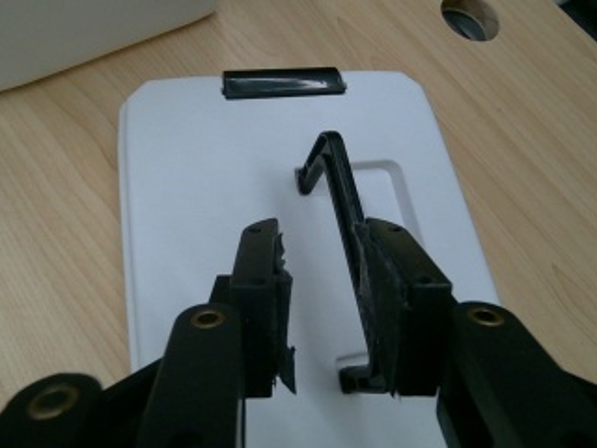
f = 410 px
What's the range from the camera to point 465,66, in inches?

11.9 in

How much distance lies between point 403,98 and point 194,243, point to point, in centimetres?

14.8 cm

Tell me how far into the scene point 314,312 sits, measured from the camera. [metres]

0.185 m

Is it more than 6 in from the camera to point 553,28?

yes

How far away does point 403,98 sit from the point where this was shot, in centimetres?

24.1 cm

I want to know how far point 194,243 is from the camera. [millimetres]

186 mm

